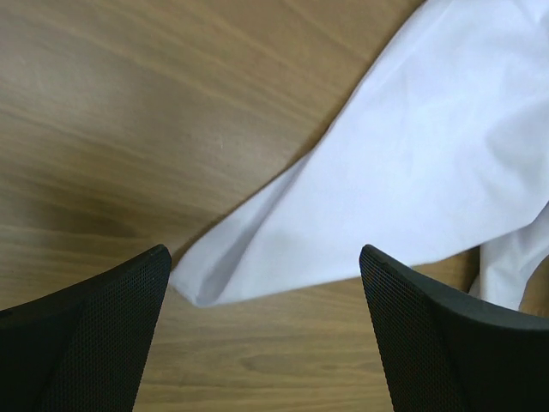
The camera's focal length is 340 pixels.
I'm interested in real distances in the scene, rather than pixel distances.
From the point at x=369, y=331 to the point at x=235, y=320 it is 12.5 cm.
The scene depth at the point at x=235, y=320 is 21.0 cm.
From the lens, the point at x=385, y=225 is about 26.0 cm away.
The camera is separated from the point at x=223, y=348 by 20.9 cm.
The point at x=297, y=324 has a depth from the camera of 23.5 cm.
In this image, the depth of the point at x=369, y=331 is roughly 27.6 cm.
